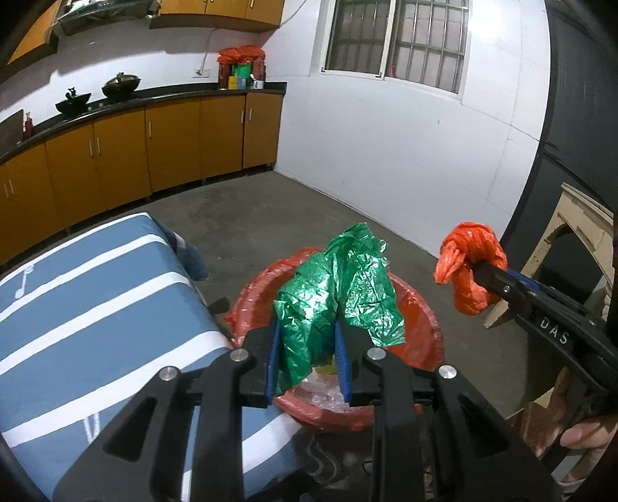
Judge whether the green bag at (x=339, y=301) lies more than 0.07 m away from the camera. yep
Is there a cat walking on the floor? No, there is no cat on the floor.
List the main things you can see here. Striped cloth, green plastic bag, red basin, orange plastic bag, cabinets, woks, barred window, gripper
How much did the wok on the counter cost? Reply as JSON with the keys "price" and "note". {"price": null, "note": "The photo can't show what it cost."}
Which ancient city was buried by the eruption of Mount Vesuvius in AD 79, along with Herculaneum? Pompeii
